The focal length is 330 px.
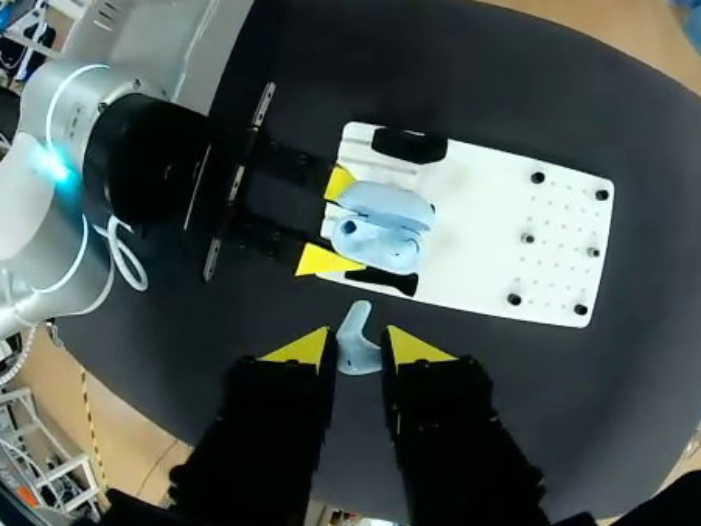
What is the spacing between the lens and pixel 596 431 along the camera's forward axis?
0.949 ft

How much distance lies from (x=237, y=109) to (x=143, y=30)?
291 mm

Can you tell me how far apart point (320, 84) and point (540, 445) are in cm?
49.3

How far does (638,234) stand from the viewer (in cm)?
26.3

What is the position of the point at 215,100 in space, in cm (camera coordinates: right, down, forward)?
(-16.9, -19.1, 34.1)

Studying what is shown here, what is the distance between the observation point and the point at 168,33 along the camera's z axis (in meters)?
0.351

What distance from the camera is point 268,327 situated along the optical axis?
351 millimetres

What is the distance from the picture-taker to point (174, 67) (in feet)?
1.157

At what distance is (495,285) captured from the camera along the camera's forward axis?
0.295m

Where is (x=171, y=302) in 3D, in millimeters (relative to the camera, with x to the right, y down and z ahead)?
(-227, 58, 375)

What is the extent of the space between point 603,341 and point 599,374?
0.042 meters

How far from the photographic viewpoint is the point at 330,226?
317mm

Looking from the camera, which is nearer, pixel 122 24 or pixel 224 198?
pixel 224 198

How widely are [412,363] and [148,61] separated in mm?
535

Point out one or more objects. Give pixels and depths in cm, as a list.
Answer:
- open case (381, 231): 16.4 cm

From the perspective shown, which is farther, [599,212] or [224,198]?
[599,212]

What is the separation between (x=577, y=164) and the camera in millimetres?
273

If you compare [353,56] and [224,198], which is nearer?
[224,198]
